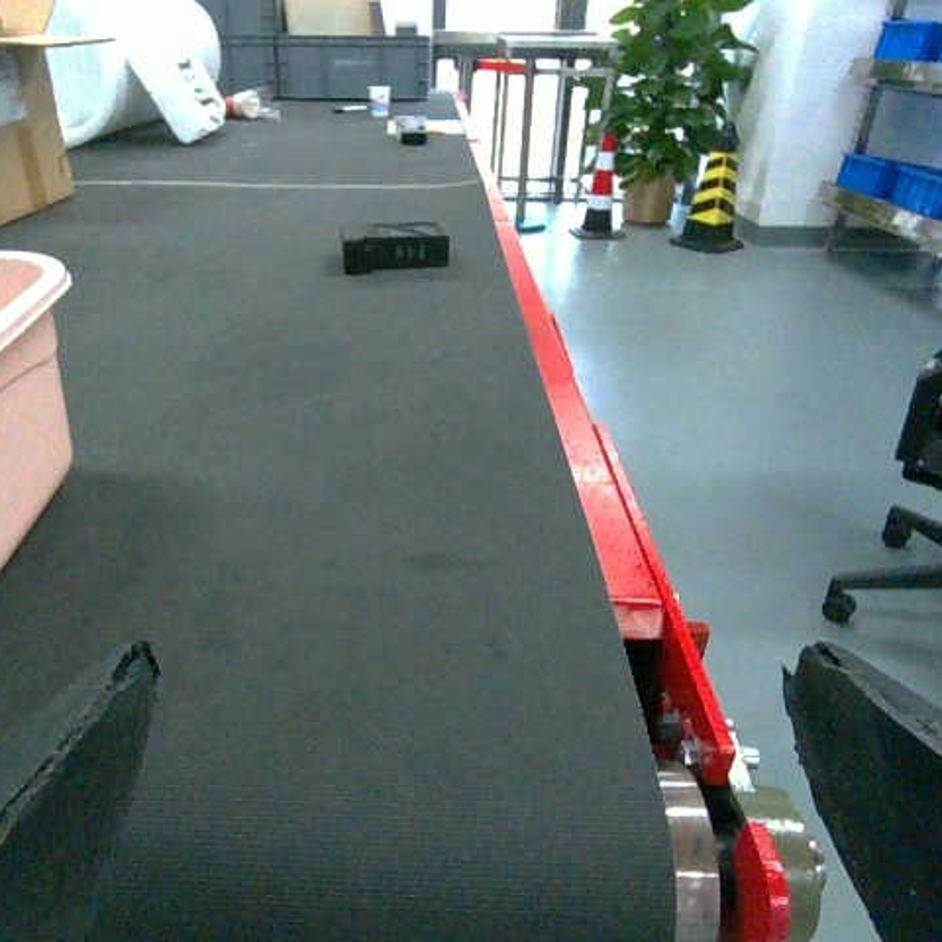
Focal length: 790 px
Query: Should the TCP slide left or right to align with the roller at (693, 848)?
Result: right
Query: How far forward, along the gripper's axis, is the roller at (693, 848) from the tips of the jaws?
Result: ~13.7 centimetres
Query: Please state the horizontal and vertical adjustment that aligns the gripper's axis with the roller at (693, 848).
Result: 11.7 centimetres right; 23.3 centimetres down
